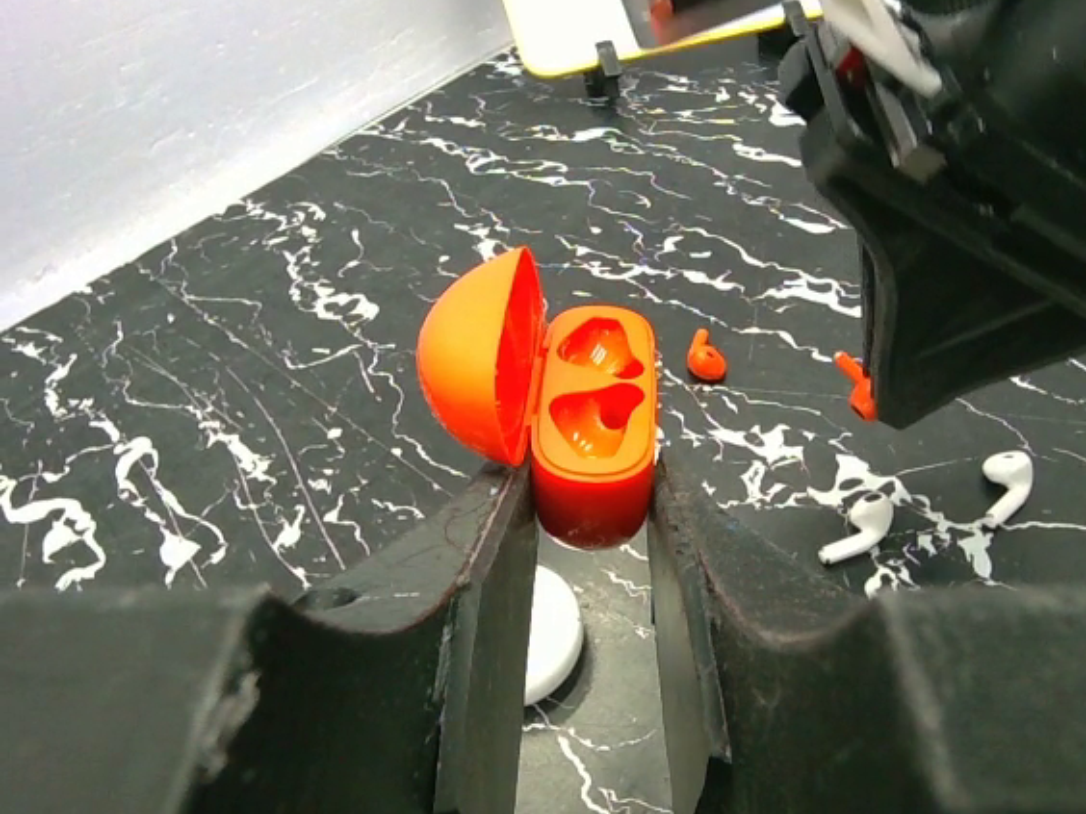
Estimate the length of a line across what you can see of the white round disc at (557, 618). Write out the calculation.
True size ≈ 3.8 cm
Endpoints: (551, 691), (561, 578)
Size in the image = √((561 − 551)² + (691 − 578)²) = 113 px
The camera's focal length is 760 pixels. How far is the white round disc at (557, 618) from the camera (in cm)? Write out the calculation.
Distance = focal length × true size / size in the image = 760 × 3.8 / 113 = 25.6 cm
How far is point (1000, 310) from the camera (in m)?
0.20
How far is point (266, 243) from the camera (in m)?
0.48
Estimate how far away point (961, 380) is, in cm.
22.5
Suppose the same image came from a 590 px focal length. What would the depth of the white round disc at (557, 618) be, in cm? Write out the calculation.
Distance = focal length × true size / size in the image = 590 × 3.8 / 113 = 19.8 cm
